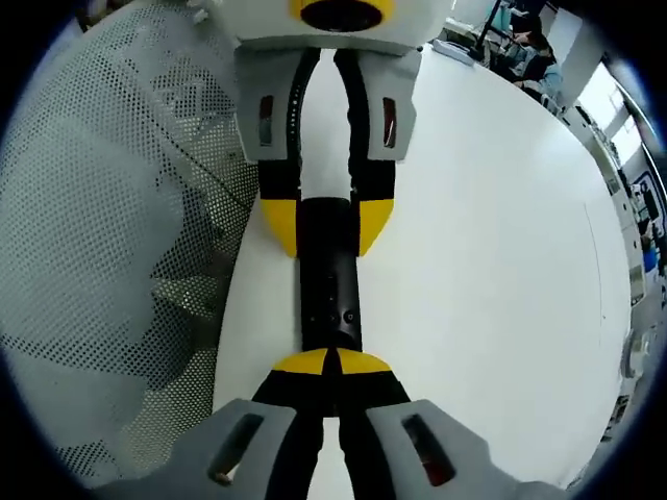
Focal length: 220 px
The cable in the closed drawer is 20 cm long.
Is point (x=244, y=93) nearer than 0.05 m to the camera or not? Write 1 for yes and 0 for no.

0

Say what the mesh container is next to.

The mesh container is next to the white table.

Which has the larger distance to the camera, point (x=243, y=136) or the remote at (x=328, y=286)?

The remote at (x=328, y=286).

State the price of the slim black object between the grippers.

Can't tell from the photo.

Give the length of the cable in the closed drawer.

The cable in the closed drawer is 20 cm long.

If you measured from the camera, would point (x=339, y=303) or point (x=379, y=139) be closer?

Point (x=379, y=139).

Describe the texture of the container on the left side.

It is a mesh covered in many small holes.

